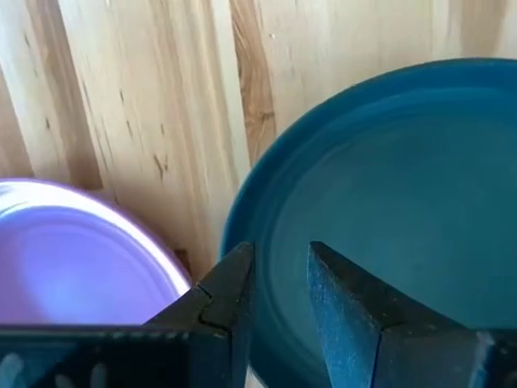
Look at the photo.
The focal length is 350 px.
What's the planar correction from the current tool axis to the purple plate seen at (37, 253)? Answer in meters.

0.15 to the left and 0.05 down

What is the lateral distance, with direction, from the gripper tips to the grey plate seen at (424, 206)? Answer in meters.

0.07 to the right

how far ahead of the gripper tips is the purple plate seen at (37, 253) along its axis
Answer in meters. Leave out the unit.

0.10

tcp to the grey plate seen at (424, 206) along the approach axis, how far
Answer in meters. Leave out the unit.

0.06

